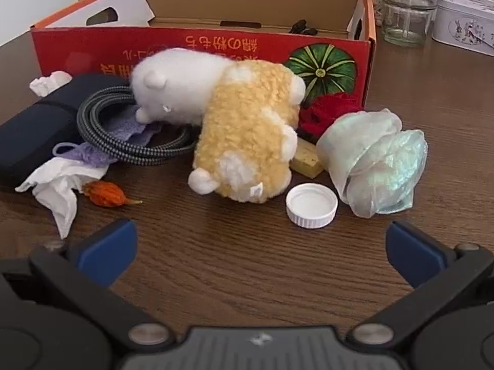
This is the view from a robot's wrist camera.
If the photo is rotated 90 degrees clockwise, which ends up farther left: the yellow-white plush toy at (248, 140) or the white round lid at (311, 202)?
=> the white round lid
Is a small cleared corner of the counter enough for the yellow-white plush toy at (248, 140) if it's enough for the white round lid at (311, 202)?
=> no
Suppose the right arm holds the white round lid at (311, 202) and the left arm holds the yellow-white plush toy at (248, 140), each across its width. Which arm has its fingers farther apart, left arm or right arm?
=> left arm
